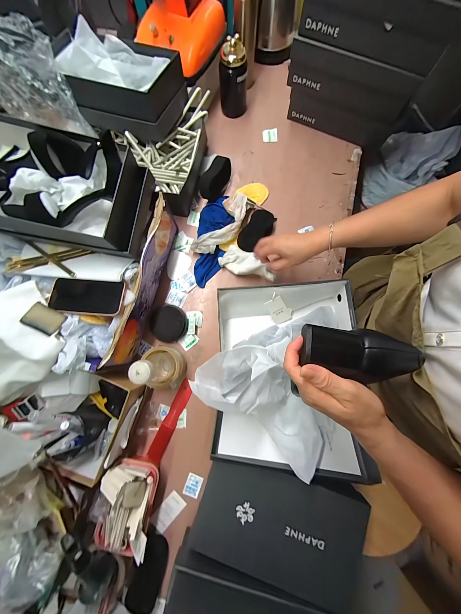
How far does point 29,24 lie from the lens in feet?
1.27

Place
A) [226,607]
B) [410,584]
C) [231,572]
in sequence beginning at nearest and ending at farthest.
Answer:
[226,607], [231,572], [410,584]

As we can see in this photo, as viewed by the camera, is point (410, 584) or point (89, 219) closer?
point (89, 219)

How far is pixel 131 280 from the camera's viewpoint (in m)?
0.46

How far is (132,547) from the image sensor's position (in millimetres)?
436

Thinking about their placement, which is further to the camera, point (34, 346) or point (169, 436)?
point (169, 436)

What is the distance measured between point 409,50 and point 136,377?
818mm

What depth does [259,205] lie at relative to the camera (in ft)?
2.01

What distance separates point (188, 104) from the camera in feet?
1.79

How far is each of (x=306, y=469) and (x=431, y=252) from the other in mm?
371

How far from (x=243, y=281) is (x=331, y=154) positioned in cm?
47.9

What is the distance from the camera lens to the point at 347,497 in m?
0.41

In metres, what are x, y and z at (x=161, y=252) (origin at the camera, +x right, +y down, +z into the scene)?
(-0.172, -0.137, 0.545)

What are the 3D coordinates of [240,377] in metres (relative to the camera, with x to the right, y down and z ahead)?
(0.022, 0.153, 0.478)

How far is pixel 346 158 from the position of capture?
649 millimetres

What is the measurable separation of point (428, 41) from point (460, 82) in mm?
426

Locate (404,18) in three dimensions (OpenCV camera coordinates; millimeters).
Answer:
(326, -541, 409)

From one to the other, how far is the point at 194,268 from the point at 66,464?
0.51m

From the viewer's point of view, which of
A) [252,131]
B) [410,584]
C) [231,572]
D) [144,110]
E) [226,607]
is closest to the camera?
[226,607]

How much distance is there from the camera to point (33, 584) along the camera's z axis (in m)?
0.39

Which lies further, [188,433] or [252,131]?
[252,131]

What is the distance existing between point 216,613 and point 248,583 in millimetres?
76

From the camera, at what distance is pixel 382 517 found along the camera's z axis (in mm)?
543
